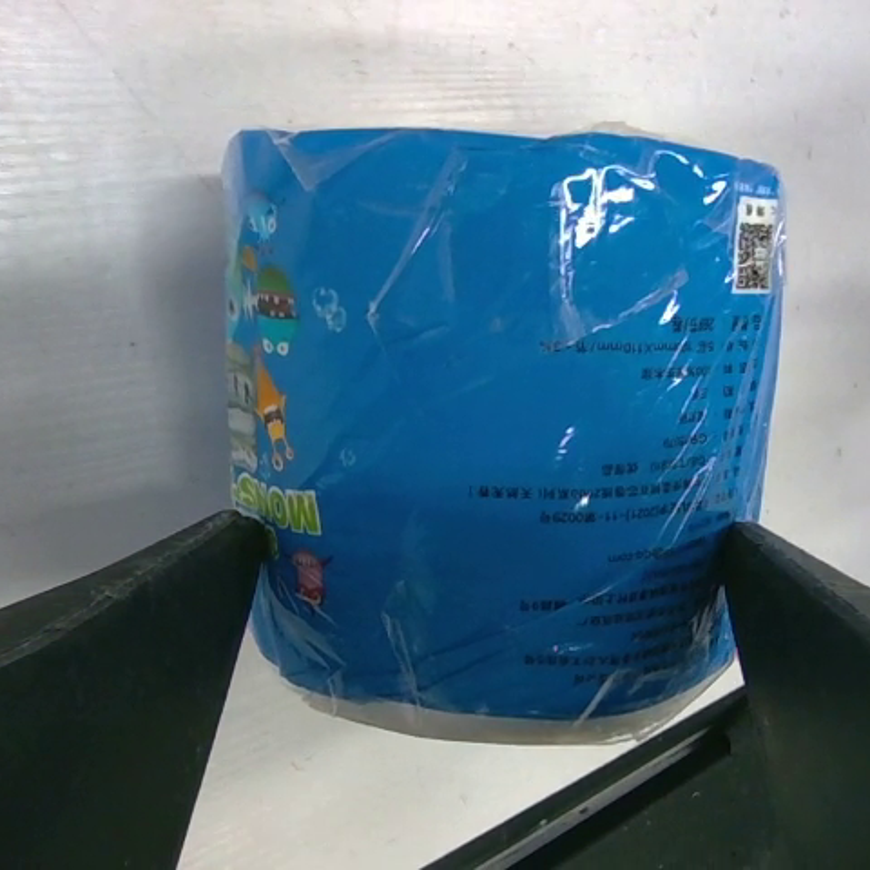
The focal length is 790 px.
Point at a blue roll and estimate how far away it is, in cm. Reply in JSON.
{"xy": [504, 290], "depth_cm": 11.6}
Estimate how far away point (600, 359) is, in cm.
12.0
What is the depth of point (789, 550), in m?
0.124
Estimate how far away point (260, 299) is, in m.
0.123
